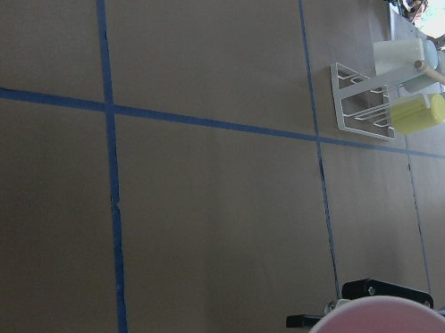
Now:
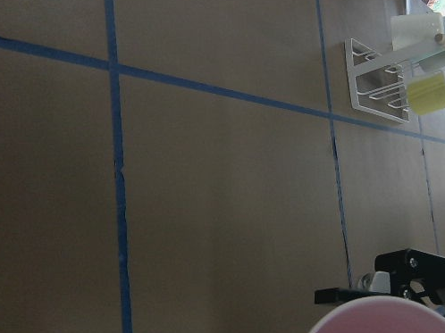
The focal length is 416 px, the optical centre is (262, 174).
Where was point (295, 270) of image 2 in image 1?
[284, 290]
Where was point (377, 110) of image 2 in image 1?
[363, 130]
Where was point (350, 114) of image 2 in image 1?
[337, 135]
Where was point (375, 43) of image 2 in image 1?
[360, 65]
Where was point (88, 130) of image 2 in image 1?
[86, 169]
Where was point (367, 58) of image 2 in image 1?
[353, 81]
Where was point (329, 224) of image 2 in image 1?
[317, 243]
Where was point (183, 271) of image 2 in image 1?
[177, 297]
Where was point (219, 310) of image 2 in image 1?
[211, 331]
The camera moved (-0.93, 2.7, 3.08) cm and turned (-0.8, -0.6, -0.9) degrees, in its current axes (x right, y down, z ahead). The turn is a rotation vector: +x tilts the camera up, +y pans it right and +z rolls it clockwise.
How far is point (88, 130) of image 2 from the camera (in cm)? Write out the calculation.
Match in image 1: (86, 169)
Lens distortion: small
Without the rotation = (86, 169) rotated by (0.8, 0.6, 0.9) degrees = (91, 161)
Parallax in y = 161 − 130 = 31 px
Pixels from centre = 161 − 174 = -13 px
Depth = (focal length × move down − pixels from centre × move ahead) ÷ parallax = (416 × 2.7 − (-13) × 3.08) ÷ 31 = (1123.2 − (-40.04)) ÷ 31 = 1163.24 ÷ 31 = 37.5 cm
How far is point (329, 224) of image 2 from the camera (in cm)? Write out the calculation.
Match in image 1: (317, 243)
Lens distortion: small
Without the rotation = (317, 243) rotated by (0.8, 0.6, 0.9) degrees = (320, 238)
Parallax in y = 238 − 224 = 14 px
Pixels from centre = 238 − 174 = 64 px
Depth = (focal length × move down − pixels from centre × move ahead) ÷ parallax = (416 × 2.7 − 64 × 3.08) ÷ 14 = (1123.2 − 197.12) ÷ 14 = 926.08 ÷ 14 = 66.1 cm
